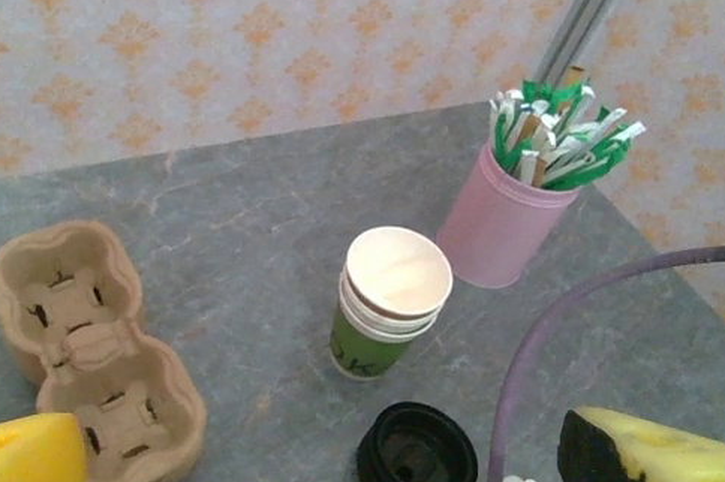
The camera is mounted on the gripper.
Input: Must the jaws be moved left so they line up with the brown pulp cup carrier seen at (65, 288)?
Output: yes
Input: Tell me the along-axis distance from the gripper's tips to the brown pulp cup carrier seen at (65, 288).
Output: approx. 34.6cm
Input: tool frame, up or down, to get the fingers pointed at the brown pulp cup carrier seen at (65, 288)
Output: down
